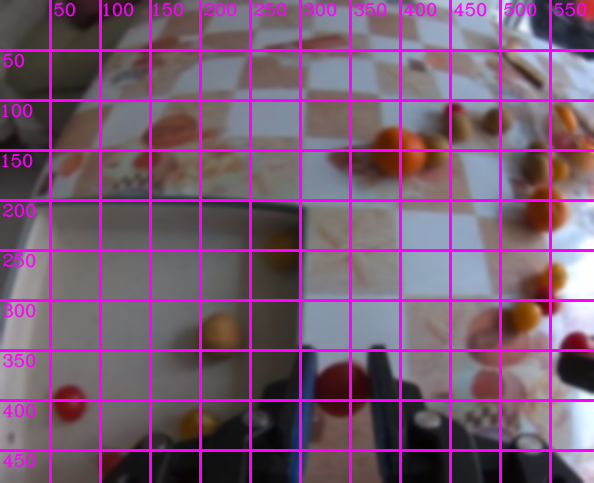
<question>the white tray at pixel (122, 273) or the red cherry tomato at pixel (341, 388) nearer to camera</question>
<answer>The red cherry tomato</answer>
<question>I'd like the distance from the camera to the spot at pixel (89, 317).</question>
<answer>Around 7.4 inches</answer>
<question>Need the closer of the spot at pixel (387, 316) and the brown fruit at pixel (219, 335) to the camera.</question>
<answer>The brown fruit at pixel (219, 335)</answer>
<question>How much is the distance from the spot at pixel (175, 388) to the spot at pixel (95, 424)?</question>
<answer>Around 2.5 inches</answer>
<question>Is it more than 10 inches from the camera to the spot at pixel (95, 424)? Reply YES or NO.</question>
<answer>NO</answer>
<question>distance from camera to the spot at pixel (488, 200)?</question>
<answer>Around 9.1 inches</answer>
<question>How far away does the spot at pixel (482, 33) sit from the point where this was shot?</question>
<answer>Around 13.9 inches</answer>
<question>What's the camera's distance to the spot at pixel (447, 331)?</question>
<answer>Around 7.3 inches</answer>
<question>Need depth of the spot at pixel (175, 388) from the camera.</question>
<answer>Around 6.6 inches</answer>
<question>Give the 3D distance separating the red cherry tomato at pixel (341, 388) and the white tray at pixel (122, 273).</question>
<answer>Around 6.5 inches</answer>
